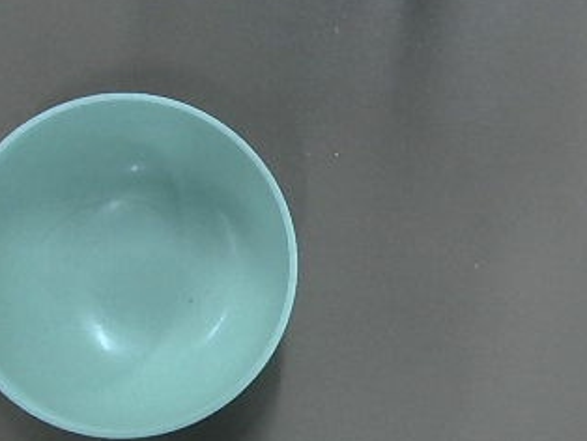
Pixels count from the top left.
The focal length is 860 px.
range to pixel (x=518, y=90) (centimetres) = 40
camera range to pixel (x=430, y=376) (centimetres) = 39
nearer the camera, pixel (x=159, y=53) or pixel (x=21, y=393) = pixel (x=21, y=393)
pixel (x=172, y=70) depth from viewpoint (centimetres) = 41
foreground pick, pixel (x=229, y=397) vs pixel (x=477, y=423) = pixel (x=229, y=397)
